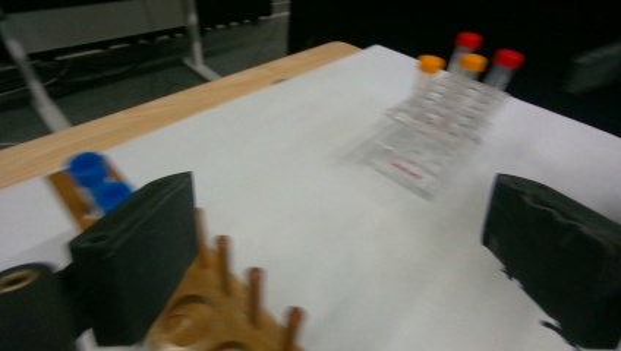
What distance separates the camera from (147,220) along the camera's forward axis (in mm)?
68

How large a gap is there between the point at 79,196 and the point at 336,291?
0.185m

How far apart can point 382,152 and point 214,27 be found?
2300 millimetres

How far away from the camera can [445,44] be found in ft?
3.288

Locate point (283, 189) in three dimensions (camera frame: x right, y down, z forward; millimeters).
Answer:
(-28, 14, 326)

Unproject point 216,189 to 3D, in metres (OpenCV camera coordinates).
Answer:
(-0.094, 0.013, 0.317)

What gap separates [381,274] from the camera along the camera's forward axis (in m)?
0.264

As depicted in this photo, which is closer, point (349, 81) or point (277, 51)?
point (349, 81)

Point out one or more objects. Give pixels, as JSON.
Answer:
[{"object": "wooden rack", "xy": [220, 307]}]

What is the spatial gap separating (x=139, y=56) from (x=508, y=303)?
7.158ft

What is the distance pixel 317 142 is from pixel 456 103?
0.163m

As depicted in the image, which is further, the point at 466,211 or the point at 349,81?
the point at 349,81

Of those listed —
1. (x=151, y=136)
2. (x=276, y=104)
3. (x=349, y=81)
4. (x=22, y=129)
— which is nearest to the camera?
(x=151, y=136)

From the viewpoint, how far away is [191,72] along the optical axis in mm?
1806

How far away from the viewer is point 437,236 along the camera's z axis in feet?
0.981

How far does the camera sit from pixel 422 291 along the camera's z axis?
0.255m

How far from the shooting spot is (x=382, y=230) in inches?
11.77

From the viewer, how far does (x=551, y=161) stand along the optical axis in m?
0.407
